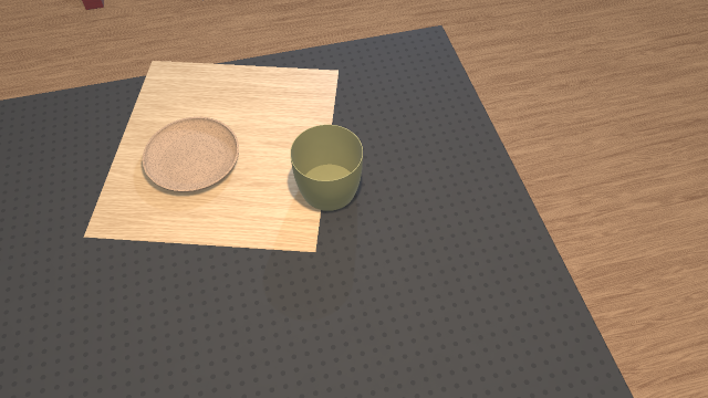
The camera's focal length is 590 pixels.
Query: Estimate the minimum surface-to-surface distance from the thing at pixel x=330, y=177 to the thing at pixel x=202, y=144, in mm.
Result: 122 millimeters
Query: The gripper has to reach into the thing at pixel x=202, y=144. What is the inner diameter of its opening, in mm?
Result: 170 millimeters
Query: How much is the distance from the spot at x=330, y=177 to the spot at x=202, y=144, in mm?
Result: 260 millimeters
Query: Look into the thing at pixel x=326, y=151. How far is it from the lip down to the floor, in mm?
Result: 99 millimeters
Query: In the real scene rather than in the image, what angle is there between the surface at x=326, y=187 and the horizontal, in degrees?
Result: 89 degrees
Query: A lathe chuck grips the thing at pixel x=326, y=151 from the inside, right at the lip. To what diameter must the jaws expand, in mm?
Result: 120 millimeters
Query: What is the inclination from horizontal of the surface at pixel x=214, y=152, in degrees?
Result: 0 degrees
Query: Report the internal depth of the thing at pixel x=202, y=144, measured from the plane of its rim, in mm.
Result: 17 millimeters
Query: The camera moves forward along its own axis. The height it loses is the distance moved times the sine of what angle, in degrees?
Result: 56 degrees
